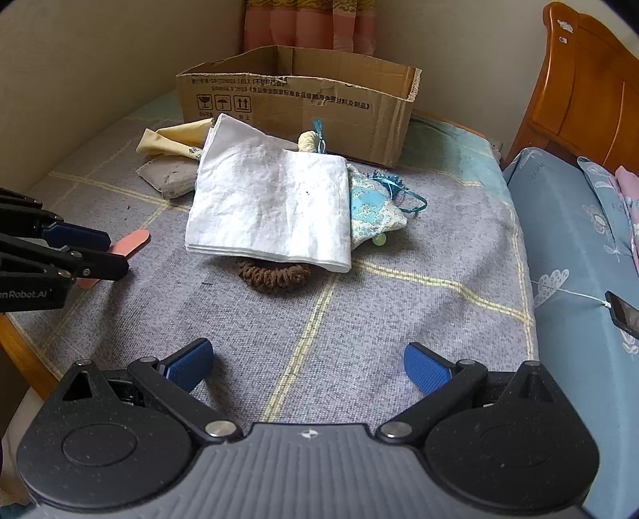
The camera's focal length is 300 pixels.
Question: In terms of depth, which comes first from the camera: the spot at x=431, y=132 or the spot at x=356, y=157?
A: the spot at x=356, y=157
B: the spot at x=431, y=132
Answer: A

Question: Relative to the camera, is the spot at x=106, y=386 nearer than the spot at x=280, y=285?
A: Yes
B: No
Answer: A

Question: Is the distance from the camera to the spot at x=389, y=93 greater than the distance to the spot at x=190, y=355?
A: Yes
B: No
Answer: A

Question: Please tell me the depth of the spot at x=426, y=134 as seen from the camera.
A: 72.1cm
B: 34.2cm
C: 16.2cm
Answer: B

